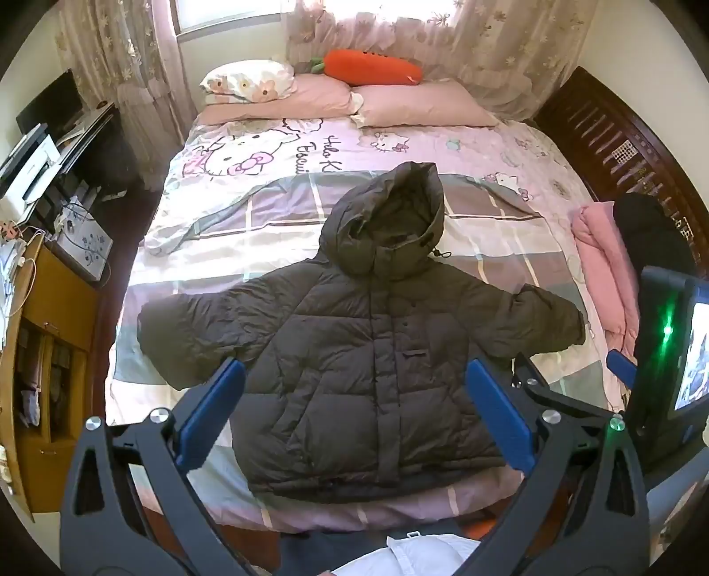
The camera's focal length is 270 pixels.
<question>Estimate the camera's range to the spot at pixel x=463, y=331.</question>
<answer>It's roughly 59 centimeters from the lens.</answer>
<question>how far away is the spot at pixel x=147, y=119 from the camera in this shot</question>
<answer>Somewhere near 93 centimeters.</answer>
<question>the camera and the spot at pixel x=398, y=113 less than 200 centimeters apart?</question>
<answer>yep</answer>
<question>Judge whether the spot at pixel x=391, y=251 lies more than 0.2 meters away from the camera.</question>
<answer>yep</answer>
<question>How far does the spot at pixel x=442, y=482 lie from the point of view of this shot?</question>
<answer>Approximately 43 centimeters.</answer>
